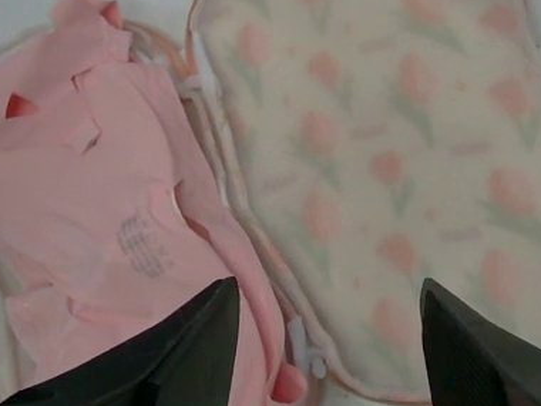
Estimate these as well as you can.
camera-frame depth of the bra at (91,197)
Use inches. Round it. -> 13 in
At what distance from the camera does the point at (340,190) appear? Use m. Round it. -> 0.32 m
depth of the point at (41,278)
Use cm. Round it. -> 32 cm
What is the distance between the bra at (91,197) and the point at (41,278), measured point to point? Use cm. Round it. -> 5 cm
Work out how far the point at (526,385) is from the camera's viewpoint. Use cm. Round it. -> 7 cm
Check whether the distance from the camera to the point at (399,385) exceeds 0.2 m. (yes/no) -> Yes
